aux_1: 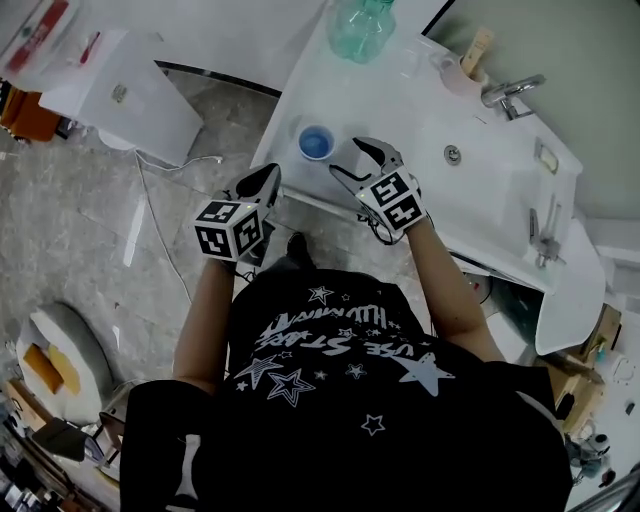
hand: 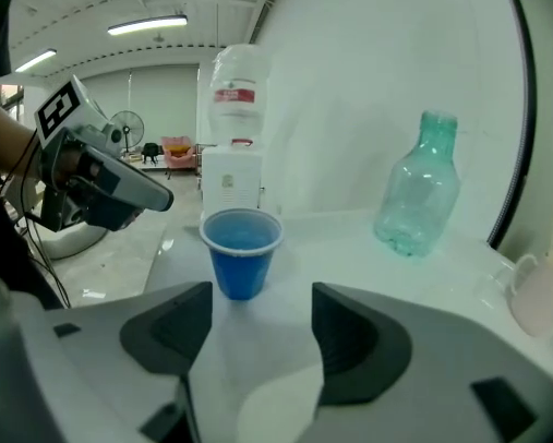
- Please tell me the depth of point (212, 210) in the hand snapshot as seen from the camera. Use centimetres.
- Estimated at 78.1 centimeters.
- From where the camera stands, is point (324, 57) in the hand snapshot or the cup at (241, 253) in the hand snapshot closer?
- The cup at (241, 253) in the hand snapshot is closer to the camera.
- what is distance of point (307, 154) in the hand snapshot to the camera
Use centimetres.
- 84.9 centimeters or so.
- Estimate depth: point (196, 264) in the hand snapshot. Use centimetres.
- 17.7 centimeters, roughly.
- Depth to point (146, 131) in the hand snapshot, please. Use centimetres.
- It's about 274.1 centimeters away.
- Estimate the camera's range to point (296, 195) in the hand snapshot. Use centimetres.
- Around 101.6 centimeters.
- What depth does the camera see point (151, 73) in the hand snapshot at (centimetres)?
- Around 213.1 centimeters.
